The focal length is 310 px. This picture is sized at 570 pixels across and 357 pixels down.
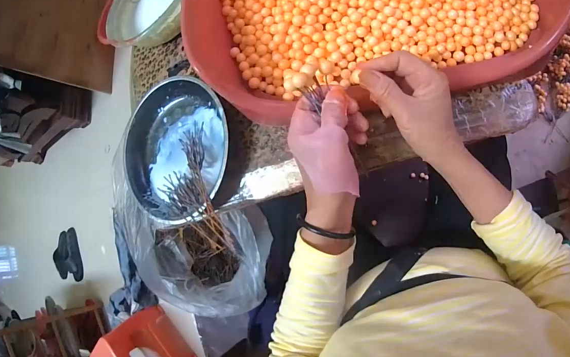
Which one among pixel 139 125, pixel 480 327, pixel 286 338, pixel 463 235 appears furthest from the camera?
pixel 139 125

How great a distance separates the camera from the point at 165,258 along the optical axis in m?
0.828

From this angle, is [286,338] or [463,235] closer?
[286,338]

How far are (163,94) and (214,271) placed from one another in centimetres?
60.5

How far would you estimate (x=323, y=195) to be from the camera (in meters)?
0.293

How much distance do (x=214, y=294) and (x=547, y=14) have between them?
0.943 meters

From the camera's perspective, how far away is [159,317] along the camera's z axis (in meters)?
0.999

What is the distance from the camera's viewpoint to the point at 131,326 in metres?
0.923

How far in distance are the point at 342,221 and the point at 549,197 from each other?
0.700m

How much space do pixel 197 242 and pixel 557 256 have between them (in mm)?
883

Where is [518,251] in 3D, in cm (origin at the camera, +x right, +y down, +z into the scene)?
(25.1, 8.0, 26.5)

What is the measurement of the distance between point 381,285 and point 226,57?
34.4cm

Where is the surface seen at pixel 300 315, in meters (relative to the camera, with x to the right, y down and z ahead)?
(0.013, 0.150, 0.323)

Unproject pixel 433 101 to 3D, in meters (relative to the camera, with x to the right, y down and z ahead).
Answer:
(0.134, -0.073, 0.262)

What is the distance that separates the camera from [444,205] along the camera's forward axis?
436 millimetres

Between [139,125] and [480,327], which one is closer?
[480,327]

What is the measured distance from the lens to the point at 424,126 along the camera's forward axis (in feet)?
0.881

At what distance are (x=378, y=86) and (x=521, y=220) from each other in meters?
0.209

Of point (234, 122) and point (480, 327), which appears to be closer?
point (480, 327)

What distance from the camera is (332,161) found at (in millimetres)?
286

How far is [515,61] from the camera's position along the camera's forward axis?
27.4 centimetres

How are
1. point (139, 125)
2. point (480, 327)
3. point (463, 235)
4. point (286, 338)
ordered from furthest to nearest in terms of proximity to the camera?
point (139, 125) → point (463, 235) → point (286, 338) → point (480, 327)

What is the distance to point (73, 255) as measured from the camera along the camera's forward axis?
51.31 inches
